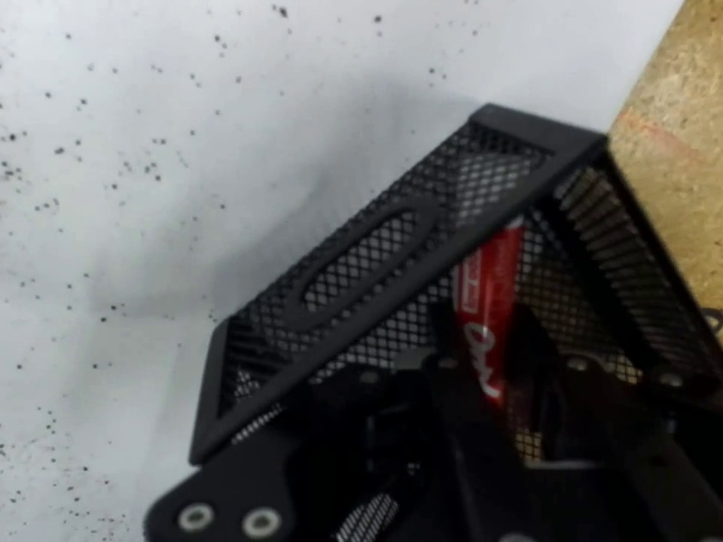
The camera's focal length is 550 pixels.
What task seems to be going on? The gripper seems to be putting an item into a mesh container or taking it out.
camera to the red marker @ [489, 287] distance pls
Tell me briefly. Estimated at 5.5 inches.
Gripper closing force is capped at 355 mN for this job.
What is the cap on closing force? 355 mN
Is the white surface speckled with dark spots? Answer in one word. Yes
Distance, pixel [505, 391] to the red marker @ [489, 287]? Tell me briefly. Somewhere around 1.3 inches.
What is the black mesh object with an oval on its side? A mesh basket or organizer
